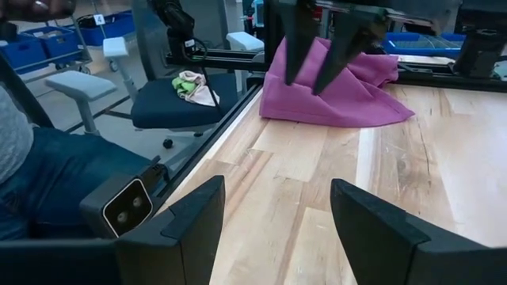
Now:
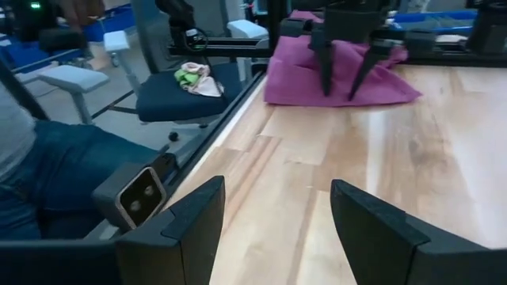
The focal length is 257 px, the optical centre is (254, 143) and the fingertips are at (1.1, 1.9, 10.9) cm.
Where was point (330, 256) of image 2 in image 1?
[314, 274]
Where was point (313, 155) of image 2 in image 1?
[302, 171]
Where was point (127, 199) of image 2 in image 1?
[113, 211]
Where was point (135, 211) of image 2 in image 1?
[122, 223]
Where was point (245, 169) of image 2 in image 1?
[235, 183]
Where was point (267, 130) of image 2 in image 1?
[259, 144]
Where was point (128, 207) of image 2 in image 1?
[115, 218]
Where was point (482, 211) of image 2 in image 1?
[464, 232]
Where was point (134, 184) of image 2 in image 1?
[121, 196]
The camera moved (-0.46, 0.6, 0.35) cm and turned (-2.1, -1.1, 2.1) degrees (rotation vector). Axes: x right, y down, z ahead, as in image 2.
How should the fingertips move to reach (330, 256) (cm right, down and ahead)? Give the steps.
Match in image 1: (314, 274)
Lens distortion: small
Without the rotation = (314, 274) rotated by (2.1, 1.1, -2.1) degrees = (323, 261)
Disparity in x = 323 - 330 = -7 px, too small to triangulate
Depth ~ 19.9 cm
Right of the camera = (x - centre x) * depth / focal length = (330 - 254) * 19.9 / 257 = 5.9 cm
Down from the camera = (y - centre y) * depth / focal length = (256 - 143) * 19.9 / 257 = 8.7 cm
From the fingertips = (right, down, depth) - fingertips = (5.9, 8.7, 19.9) - (1.1, 1.9, 10.9) = (4.8, 6.8, 9.0) cm
Between the fingers? no
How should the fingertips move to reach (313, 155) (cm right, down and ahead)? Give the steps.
Match in image 1: (302, 171)
Lens distortion: small
Without the rotation = (302, 171) rotated by (2.1, 1.1, -2.1) degrees = (308, 160)
Disparity in x = 308 - 313 = -5 px, too small to triangulate
Depth ~ 29.4 cm
Right of the camera = (x - centre x) * depth / focal length = (313 - 254) * 29.4 / 257 = 6.7 cm
Down from the camera = (y - centre y) * depth / focal length = (155 - 143) * 29.4 / 257 = 1.4 cm
From the fingertips = (right, down, depth) - fingertips = (6.7, 1.4, 29.4) - (1.1, 1.9, 10.9) = (5.6, -0.5, 18.5) cm
Between the fingers? no
